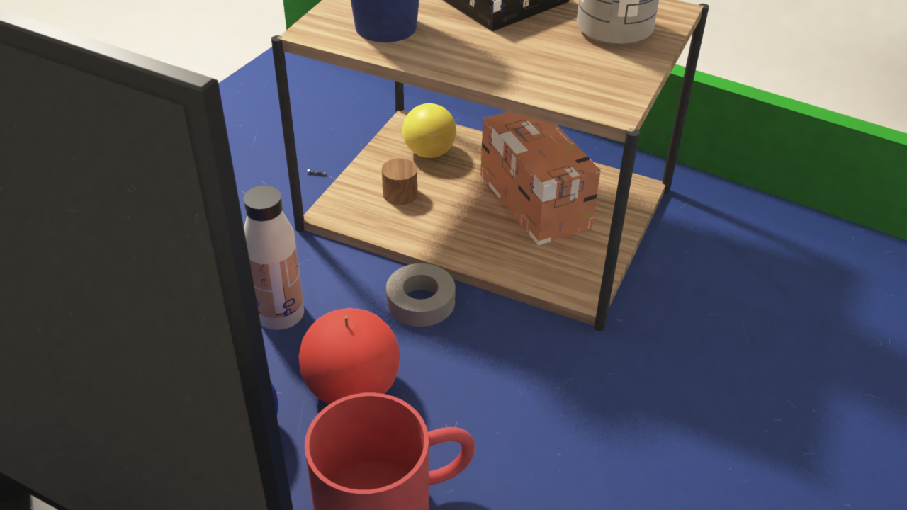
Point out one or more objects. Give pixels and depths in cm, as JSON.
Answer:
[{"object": "cylinder", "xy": [400, 181], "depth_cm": 94.3}, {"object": "bottle", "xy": [273, 258], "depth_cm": 79.4}]

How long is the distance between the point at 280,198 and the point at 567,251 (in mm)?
289

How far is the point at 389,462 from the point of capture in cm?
74.2

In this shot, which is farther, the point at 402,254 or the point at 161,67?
the point at 402,254

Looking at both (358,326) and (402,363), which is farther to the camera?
(402,363)

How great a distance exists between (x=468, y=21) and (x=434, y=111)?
0.546 feet

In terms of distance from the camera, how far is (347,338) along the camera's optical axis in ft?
2.442

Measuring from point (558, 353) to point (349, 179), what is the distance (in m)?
0.302

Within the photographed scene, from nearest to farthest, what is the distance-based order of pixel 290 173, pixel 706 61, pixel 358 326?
pixel 358 326, pixel 290 173, pixel 706 61

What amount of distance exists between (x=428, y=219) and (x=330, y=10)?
0.224 meters

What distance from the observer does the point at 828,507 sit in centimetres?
72.4

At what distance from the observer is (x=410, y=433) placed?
0.699 m

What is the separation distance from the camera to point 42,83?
1.118 ft

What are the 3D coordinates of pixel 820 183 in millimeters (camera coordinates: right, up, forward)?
(369, 72, 966)

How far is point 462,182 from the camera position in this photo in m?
0.992

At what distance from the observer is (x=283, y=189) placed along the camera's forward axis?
996 millimetres

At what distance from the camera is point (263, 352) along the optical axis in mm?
395

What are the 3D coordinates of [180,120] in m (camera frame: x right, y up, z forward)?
(-0.090, 0.044, 0.316)
